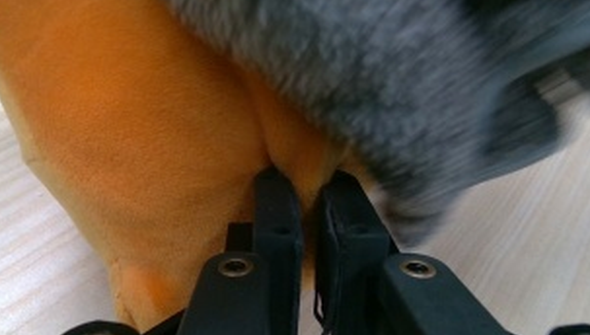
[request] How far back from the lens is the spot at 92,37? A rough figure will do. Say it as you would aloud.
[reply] Ten centimetres
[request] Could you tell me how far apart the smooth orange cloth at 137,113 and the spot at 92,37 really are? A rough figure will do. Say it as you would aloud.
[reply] Two centimetres
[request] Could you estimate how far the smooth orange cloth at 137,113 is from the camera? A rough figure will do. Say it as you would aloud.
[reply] Ten centimetres
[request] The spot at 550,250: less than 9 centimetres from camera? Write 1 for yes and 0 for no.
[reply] 0
